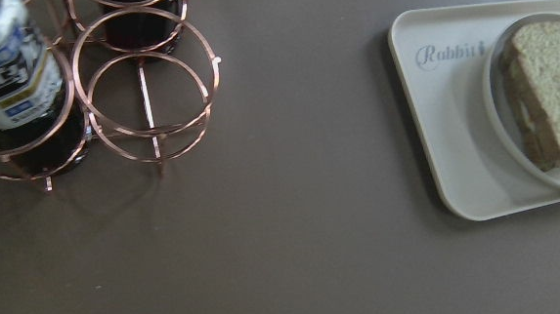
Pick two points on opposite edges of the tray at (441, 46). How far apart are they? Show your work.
Actual span ≈ 21.7 cm
Edge pixels: (473, 5), (491, 218)
Apparent span = √((491 − 473)² + (218 − 5)²) = 214 px
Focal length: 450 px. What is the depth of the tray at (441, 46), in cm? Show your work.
Depth = focal length × actual span / apparent span = 450 × 21.7 / 214 = 45.6 cm
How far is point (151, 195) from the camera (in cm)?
42.7
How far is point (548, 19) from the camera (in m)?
0.448
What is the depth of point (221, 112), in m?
0.436
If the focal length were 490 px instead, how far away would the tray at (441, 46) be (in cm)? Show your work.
Depth = focal length × actual span / apparent span = 490 × 21.7 / 214 = 49.7 cm
